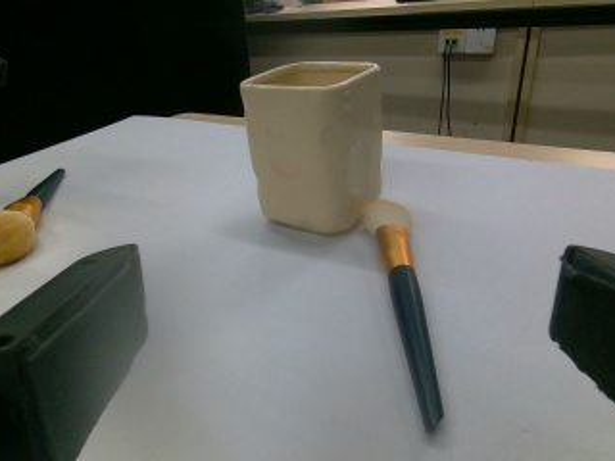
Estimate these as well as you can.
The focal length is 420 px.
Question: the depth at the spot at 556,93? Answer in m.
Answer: Along the camera's viewing axis, the spot at 556,93 is 1.305 m out.

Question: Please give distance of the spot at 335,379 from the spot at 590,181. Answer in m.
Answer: Straight-line distance, the spot at 335,379 to the spot at 590,181: 0.291 m.

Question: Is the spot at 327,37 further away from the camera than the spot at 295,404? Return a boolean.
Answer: True

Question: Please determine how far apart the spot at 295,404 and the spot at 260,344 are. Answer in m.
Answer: The straight-line distance between the spot at 295,404 and the spot at 260,344 is 0.043 m.

